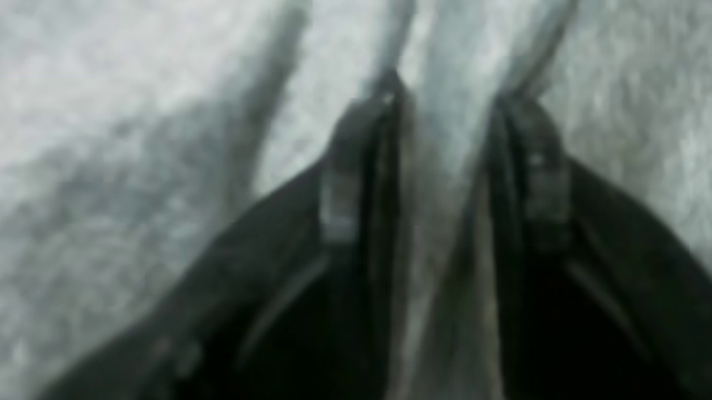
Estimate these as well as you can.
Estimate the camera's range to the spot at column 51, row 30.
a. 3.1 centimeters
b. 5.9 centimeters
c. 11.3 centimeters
c. 11.3 centimeters
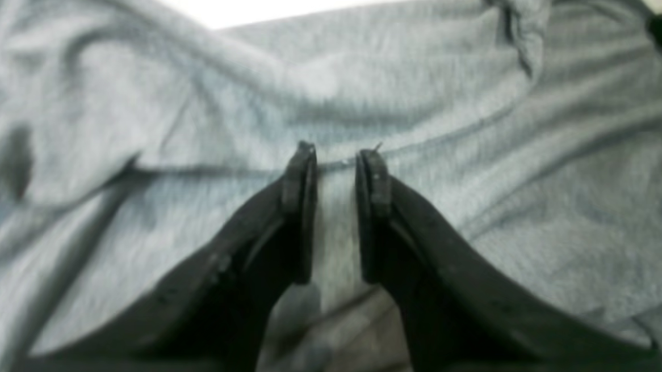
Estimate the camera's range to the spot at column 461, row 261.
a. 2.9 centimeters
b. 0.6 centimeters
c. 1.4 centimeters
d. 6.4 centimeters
d. 6.4 centimeters
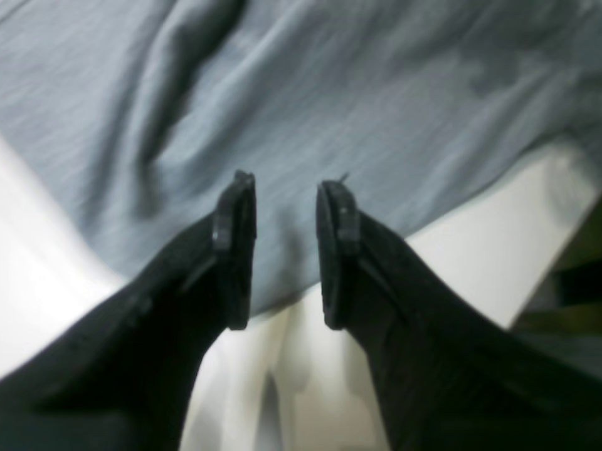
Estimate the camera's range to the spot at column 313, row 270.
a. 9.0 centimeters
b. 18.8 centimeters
b. 18.8 centimeters
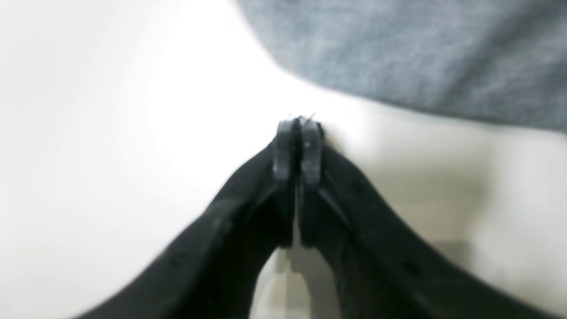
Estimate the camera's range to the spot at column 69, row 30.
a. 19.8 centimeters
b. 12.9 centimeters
b. 12.9 centimeters
